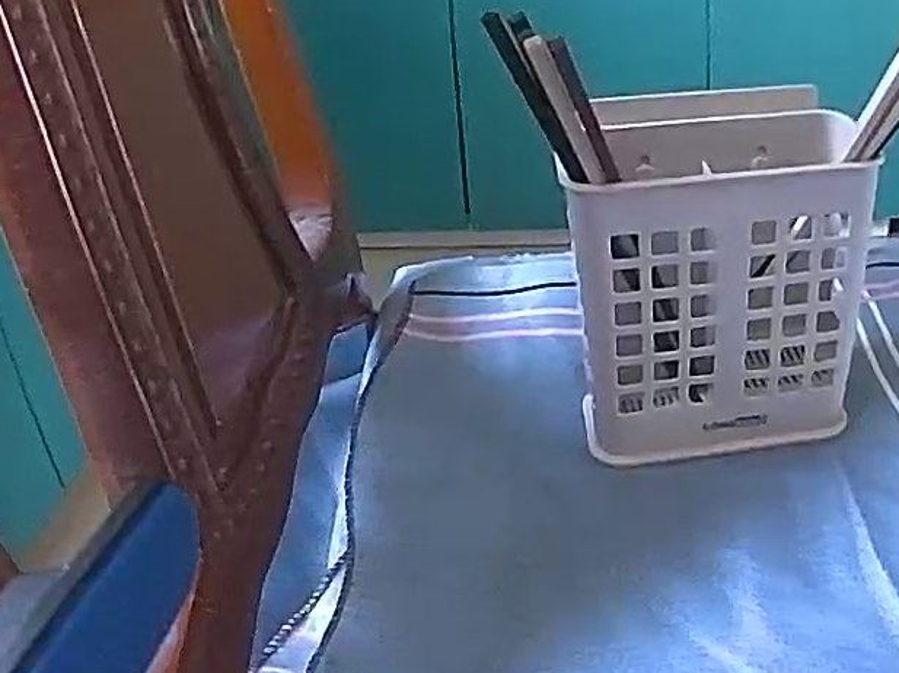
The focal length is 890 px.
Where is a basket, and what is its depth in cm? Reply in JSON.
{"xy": [721, 261], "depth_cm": 35.5}
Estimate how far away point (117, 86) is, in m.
0.24
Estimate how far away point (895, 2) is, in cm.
139.7
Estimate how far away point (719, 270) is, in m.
0.36
